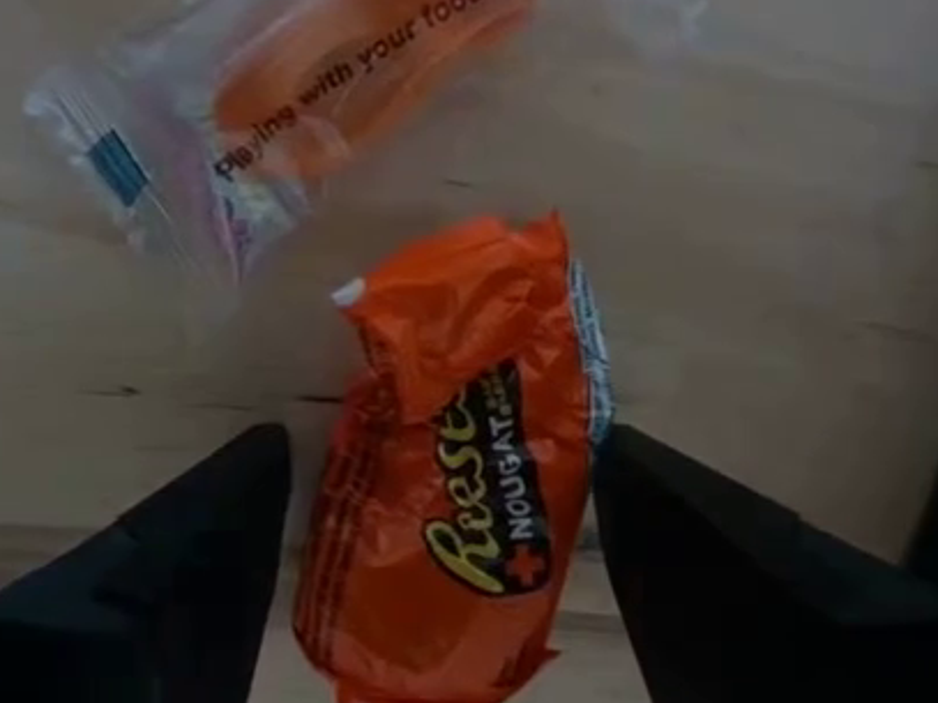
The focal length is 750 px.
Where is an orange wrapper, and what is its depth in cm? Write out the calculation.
Position in the image: (478, 409)
Opposite edges: (333, 451), (586, 484)
Size in pixels = sqrt((586 - 333)^2 + (484 - 451)^2) = 255 px
Physical size ≈ 3.3 cm
Distance = focal length * physical size / size in pixels = 750 * 3.3 / 255 = 9.7 cm
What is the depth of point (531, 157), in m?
0.099
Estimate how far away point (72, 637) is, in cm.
4.8
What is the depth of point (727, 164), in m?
0.103
